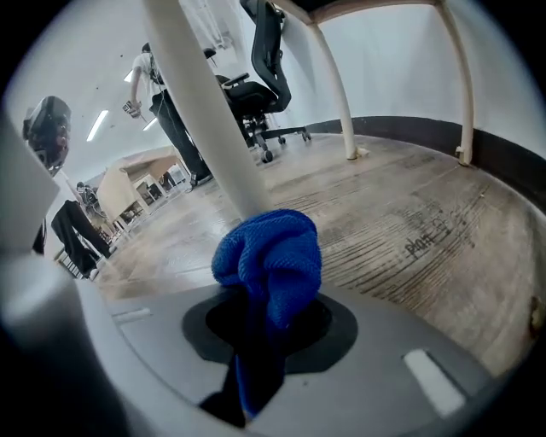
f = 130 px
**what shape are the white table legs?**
long, thin and cylindrical

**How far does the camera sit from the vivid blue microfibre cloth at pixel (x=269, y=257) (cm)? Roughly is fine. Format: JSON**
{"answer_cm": 7}

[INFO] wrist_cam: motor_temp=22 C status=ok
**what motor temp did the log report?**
22 C

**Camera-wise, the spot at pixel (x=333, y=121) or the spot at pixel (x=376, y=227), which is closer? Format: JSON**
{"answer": "spot at pixel (x=376, y=227)"}

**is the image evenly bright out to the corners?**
No, the corners fall off to black from the fisheye-style vignetting.

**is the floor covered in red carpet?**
no, it's wood-look flooring

